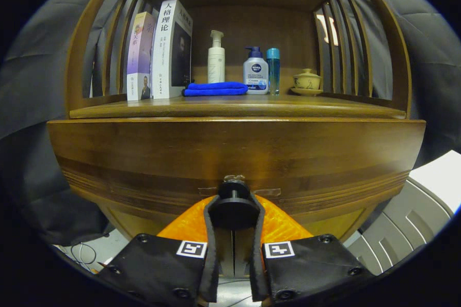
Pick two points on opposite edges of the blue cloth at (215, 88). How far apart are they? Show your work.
True span ~ 13.3 cm
Endpoints: (184, 89), (247, 88)
Apparent span = sqrt((247 - 184)**2 + (89 - 88)**2) = 63 px
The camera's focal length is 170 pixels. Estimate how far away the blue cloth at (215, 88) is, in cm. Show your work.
Distance = focal length * true span / apparent span = 170 * 13.3 / 63 = 35.9 cm
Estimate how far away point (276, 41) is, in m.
0.45
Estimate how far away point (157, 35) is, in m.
0.26
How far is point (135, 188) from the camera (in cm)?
15.4
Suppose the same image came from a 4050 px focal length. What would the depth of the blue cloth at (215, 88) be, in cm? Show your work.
Distance = focal length * true span / apparent span = 4050 * 13.3 / 63 = 855.0 cm
